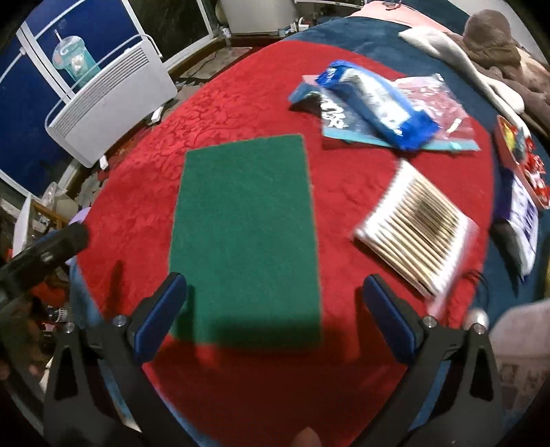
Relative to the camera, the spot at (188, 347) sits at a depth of 11.5 centimetres.
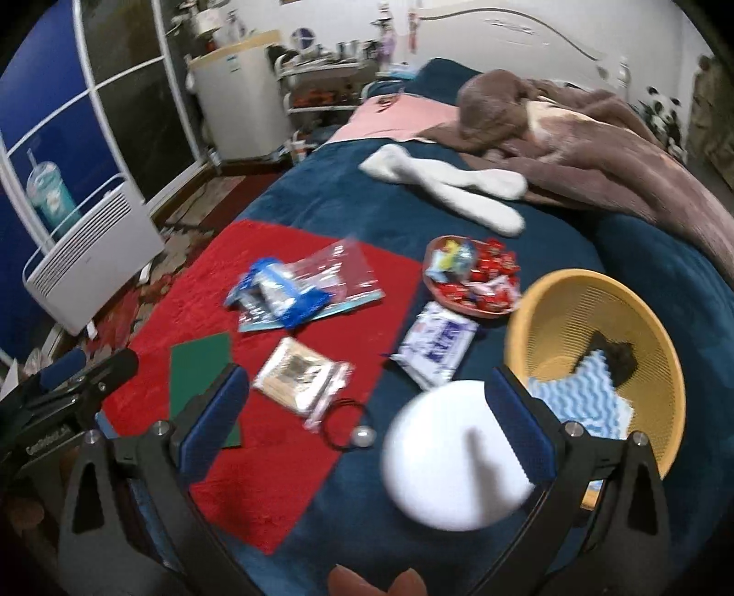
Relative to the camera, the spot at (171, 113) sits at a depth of 129.2 centimetres.
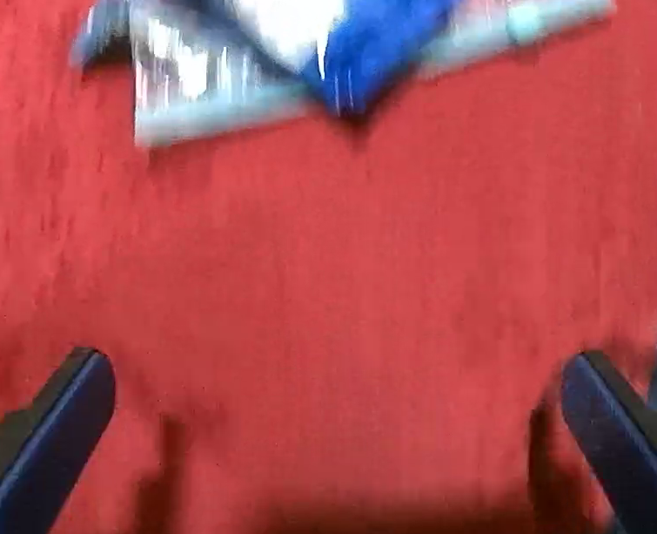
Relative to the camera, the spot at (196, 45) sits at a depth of 18.4 centimetres.
